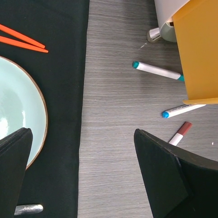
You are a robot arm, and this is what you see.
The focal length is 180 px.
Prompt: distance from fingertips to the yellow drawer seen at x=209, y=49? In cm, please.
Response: approx 16.2 centimeters

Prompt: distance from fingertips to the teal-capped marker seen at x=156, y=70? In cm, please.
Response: approx 23.7 centimeters

